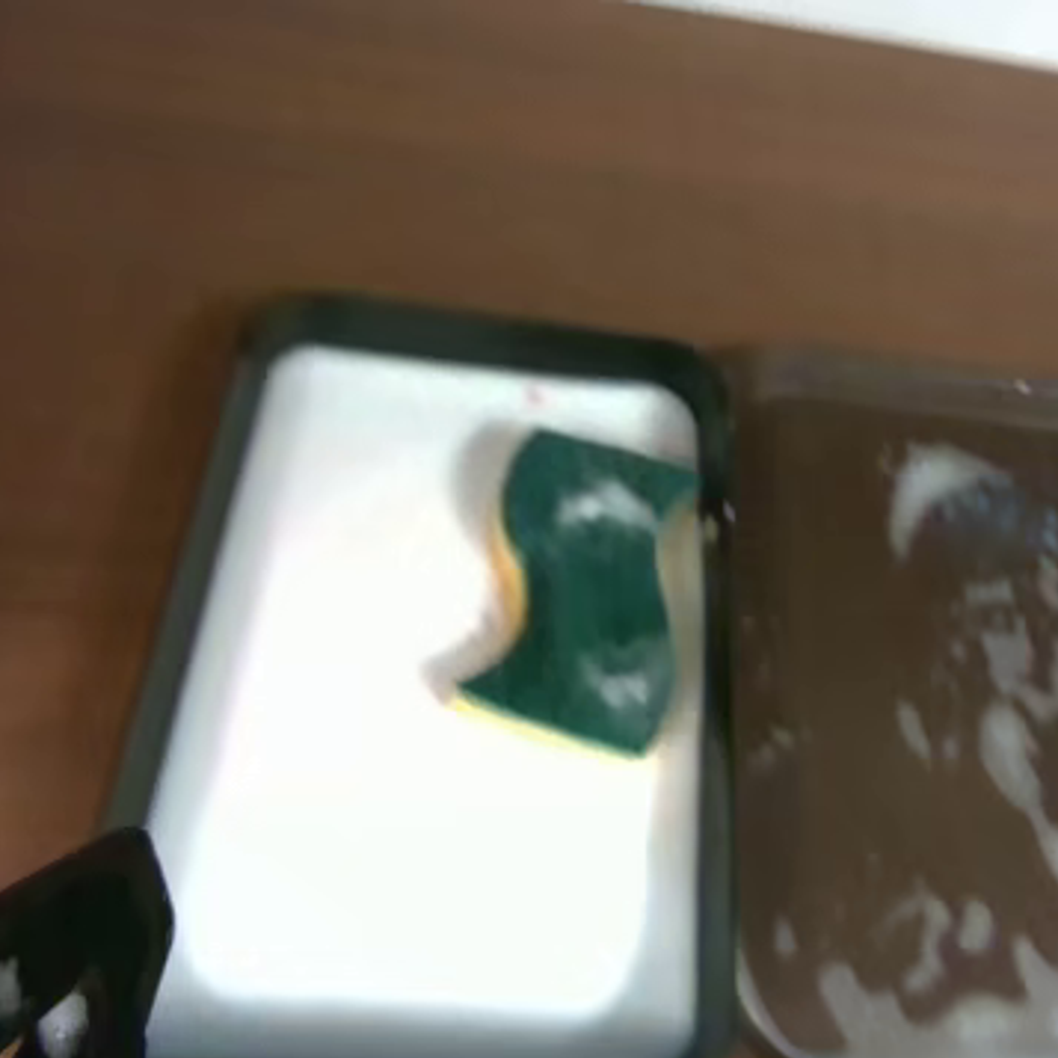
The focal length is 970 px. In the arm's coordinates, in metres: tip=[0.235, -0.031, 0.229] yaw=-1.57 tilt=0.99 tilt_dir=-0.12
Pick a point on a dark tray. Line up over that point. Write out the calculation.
Dark tray: pixel (751, 733)
Going straight down, the gripper lands at: (505, 1017)
Error right in the image ≈ 0.084 m
Error up in the image ≈ 0.096 m
Image right, in the arm's axes = (cos(yaw), sin(yaw)) = (cos(-1.57), sin(-1.57)) = (0.001, -1.000)
Image up, in the arm's axes = (-sin(yaw), cos(yaw)) = (1.000, 0.001)
Move = error right * image right + error up * image up = 0.084 * (0.001, -1.000) + 0.096 * (1.000, 0.001) = (0.096, -0.084) m
Goal = tip + move = (0.235, -0.031) + (0.096, -0.084) = (0.331, -0.115) m
Length of the move = sqrt(0.096^2 + (-0.084)^2) = 0.128 m
Lined up already (within 0.02 m)? 0.128 >= 0.02, so no
